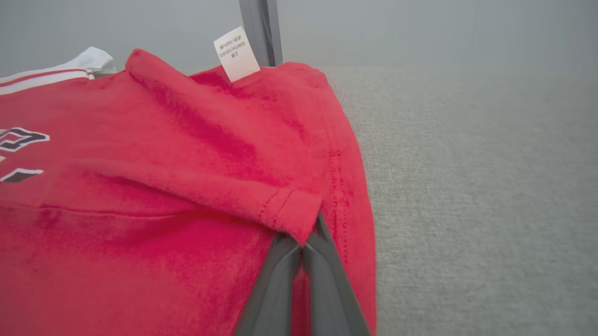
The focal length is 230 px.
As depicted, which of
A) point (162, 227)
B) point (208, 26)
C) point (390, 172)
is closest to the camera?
point (162, 227)

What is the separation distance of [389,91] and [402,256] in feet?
0.463

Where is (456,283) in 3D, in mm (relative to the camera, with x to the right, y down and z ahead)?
(60, 37, 86)

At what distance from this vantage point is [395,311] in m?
0.081

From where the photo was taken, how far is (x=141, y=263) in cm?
9.3

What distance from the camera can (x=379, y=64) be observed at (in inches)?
18.09

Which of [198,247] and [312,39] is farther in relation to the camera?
[312,39]

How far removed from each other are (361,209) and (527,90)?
0.638ft

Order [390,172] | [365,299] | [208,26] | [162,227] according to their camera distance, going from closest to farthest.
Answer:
1. [365,299]
2. [162,227]
3. [390,172]
4. [208,26]

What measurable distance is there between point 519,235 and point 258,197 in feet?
0.378

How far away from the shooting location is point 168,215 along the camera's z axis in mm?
103

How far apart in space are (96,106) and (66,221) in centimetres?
10.7

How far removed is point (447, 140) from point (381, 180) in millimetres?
57

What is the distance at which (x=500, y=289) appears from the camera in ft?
0.275

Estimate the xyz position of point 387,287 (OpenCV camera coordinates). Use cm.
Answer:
(3.3, 3.8, 8.6)

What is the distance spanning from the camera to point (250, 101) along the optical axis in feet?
0.544

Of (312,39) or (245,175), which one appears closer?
(245,175)

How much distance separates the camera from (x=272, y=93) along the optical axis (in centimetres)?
16.4

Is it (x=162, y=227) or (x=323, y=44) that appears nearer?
(x=162, y=227)

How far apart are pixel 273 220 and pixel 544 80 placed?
0.267 meters

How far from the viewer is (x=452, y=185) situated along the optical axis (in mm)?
116

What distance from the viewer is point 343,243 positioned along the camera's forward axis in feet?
0.307

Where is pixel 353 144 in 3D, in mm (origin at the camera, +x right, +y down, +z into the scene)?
(31, -24, 130)
